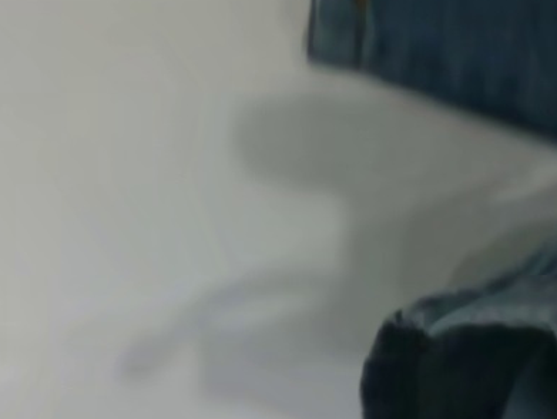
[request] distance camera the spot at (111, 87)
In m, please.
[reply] 0.281
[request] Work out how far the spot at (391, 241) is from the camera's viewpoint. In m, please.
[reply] 0.268
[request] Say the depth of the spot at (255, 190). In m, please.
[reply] 0.274
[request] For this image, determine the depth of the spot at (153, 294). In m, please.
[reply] 0.275
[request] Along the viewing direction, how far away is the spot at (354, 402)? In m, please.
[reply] 0.265
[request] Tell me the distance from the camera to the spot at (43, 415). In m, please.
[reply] 0.275
